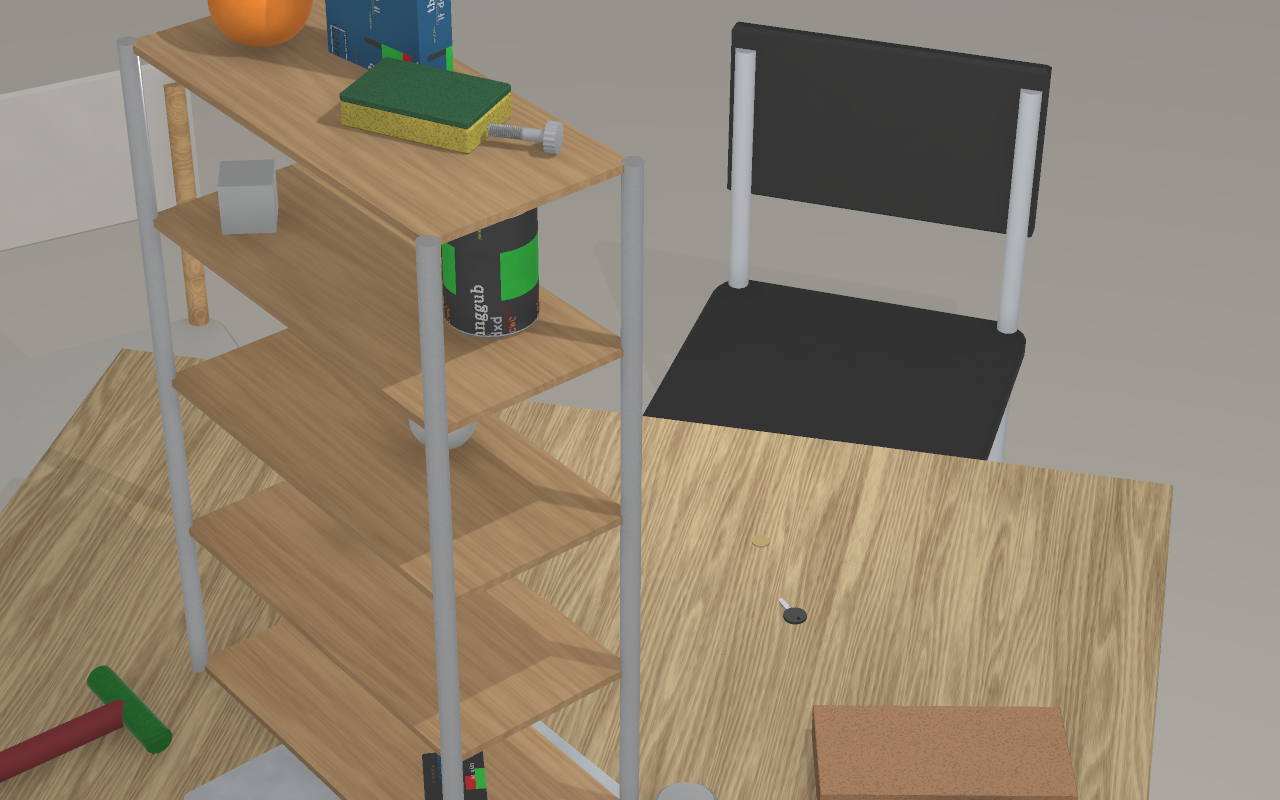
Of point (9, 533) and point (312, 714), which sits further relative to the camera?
point (9, 533)

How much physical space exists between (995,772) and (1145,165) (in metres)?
2.788

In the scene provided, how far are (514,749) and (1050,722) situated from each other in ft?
1.566

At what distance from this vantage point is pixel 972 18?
5.316 metres

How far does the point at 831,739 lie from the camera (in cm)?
220.9

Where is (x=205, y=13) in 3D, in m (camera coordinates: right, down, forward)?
(-0.920, -0.819, 5.313)

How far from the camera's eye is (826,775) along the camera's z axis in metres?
2.170

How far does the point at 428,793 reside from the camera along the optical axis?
218.5 centimetres

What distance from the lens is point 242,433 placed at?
2.088 meters

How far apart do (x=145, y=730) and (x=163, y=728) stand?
0.63 inches

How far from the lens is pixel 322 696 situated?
2.294 metres

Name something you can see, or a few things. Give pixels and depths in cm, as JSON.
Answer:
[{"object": "sponge", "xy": [425, 104], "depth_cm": 183.8}, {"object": "bolt", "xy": [532, 134], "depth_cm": 182.6}]

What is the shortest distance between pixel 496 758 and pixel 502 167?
637 millimetres

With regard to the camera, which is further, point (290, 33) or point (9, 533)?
point (9, 533)

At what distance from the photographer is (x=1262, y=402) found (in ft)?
13.441

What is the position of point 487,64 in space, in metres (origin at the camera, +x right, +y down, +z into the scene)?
(-0.311, -0.685, 5.118)

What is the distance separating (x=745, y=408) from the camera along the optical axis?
3.245 m
